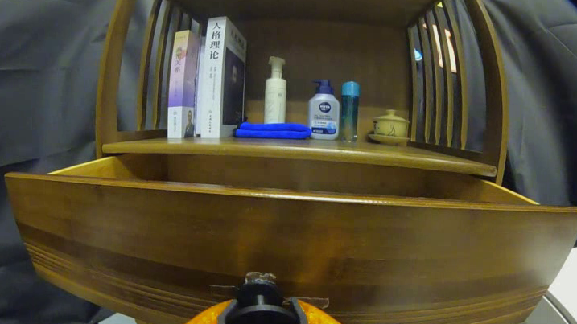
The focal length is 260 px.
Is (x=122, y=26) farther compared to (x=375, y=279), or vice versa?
(x=122, y=26)

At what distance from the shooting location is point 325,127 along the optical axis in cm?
50.8

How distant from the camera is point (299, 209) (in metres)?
0.133

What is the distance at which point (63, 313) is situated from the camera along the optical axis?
589mm

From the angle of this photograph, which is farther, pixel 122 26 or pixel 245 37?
pixel 245 37

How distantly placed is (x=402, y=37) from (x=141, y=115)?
656mm

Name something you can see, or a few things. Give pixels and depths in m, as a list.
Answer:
- folded blue cloth (272, 130): 0.468 m
- small lidded cup (390, 125): 0.511 m
- blue-capped bottle (324, 112): 0.507 m
- white pump bottle (275, 92): 0.528 m

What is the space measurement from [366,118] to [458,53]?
1.020 feet

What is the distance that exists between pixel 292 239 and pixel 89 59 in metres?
1.099

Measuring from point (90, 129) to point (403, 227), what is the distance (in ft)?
3.324

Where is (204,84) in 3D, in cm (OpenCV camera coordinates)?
(-14.3, -16.2, 43.3)

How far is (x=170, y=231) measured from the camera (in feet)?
0.455

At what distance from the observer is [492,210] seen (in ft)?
0.406

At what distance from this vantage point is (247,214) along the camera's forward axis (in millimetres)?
135

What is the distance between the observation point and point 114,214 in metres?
0.139

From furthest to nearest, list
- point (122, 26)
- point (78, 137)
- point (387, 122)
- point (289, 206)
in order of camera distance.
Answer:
point (78, 137) → point (387, 122) → point (122, 26) → point (289, 206)

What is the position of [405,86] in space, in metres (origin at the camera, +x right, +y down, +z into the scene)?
(0.295, -0.229, 0.602)

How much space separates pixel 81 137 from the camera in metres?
0.734
